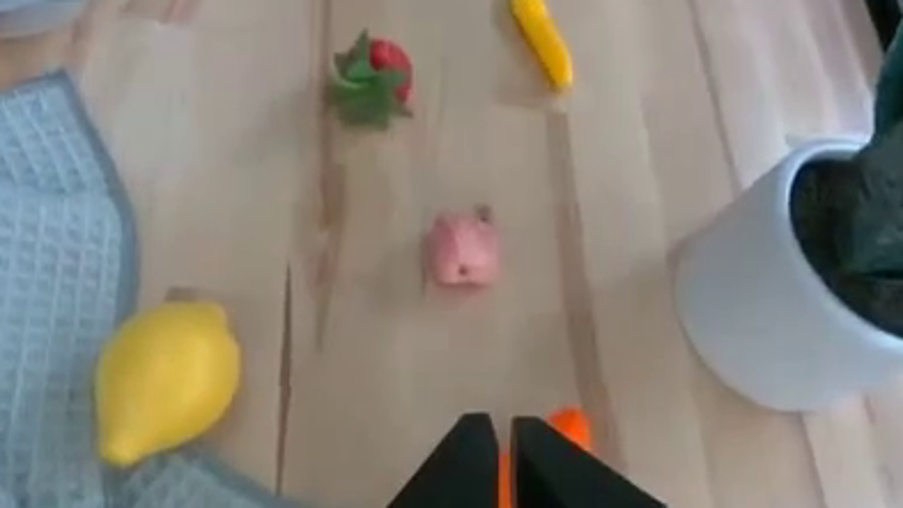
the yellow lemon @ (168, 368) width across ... 4 cm
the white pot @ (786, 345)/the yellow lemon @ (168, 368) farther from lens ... the white pot
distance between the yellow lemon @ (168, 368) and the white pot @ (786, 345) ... 23 cm
